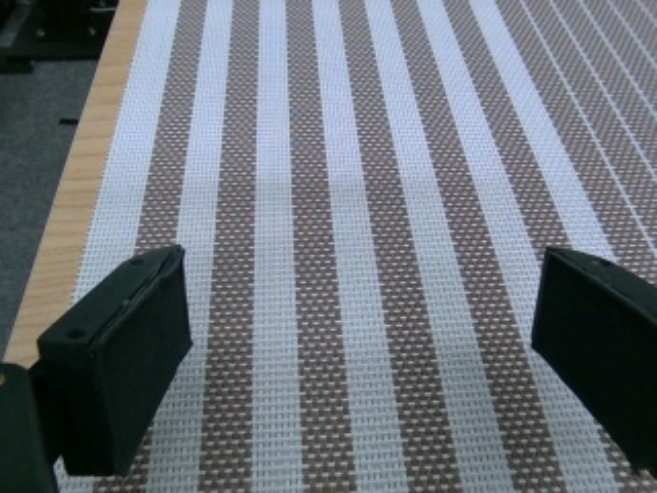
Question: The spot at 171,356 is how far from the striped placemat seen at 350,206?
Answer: 7.0 cm.

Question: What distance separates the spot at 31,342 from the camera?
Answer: 11.2 cm.

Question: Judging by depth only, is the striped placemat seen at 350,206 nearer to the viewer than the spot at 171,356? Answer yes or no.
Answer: No.

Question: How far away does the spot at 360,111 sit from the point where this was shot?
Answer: 15.5 cm.

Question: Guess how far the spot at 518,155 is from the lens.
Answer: 14.6 cm.

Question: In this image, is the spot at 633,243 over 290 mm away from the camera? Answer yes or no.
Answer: No.

